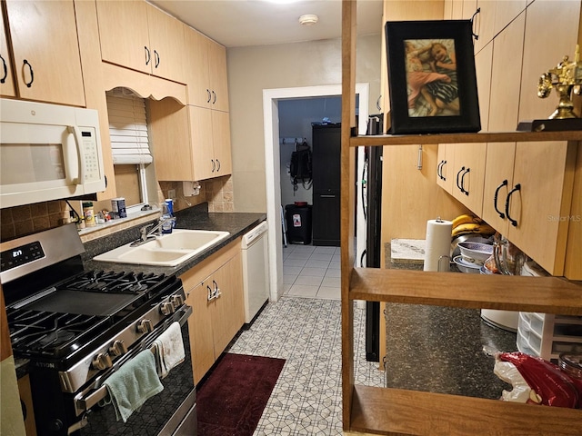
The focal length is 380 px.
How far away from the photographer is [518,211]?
3.44 ft

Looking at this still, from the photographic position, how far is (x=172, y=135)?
308 cm

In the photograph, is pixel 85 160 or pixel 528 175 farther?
pixel 85 160

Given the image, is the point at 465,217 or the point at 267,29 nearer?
the point at 465,217

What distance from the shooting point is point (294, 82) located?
355cm

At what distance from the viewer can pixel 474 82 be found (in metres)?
0.83

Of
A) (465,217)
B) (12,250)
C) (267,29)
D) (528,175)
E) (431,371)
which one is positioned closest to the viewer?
(528,175)

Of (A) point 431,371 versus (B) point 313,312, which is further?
(B) point 313,312

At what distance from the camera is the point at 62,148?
167 cm

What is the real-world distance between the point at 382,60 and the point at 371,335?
6.93 ft

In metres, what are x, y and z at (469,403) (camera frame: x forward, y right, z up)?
(1.01, 0.48, -0.50)

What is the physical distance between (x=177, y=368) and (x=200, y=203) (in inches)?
80.7

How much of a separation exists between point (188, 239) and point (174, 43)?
1477 mm

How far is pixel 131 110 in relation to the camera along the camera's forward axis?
292cm

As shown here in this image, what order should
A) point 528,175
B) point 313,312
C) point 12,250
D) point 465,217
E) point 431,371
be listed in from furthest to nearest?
point 313,312, point 465,217, point 12,250, point 431,371, point 528,175

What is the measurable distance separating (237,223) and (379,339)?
4.99 ft

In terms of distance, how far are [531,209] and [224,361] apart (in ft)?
8.22

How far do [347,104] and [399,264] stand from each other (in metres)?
1.66

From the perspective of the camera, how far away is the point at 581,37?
727 mm

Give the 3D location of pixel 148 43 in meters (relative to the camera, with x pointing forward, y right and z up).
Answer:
(2.46, -0.93, 1.14)

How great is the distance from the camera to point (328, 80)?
3475 mm

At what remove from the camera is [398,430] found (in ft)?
3.07

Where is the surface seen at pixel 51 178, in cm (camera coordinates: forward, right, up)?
(163, -103, 17)
